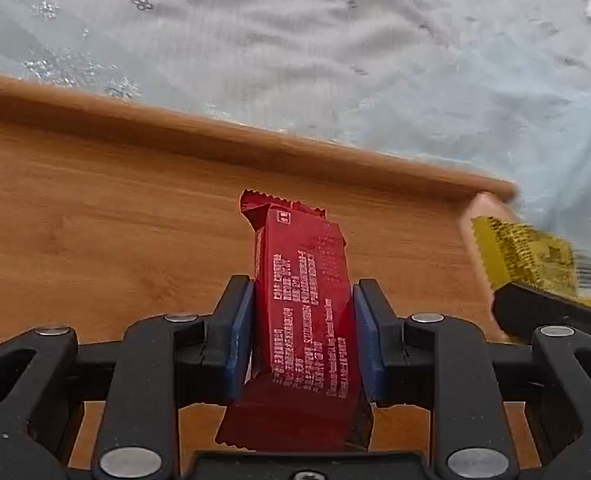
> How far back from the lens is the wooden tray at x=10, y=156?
0.230 m
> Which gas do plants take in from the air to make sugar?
Plants take in carbon dioxide.
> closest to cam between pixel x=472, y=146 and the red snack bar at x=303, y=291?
the red snack bar at x=303, y=291
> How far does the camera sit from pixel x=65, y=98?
0.241 m
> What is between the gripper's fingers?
A red wrapped packet with pale printed text is between the fingers.
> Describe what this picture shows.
A black gripper is around a small item in a red wrapper over a wooden tray, with a shiny yellow wrapper at the right and a pale silvery cloth behind.
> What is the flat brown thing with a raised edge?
It looks like a wooden tray.
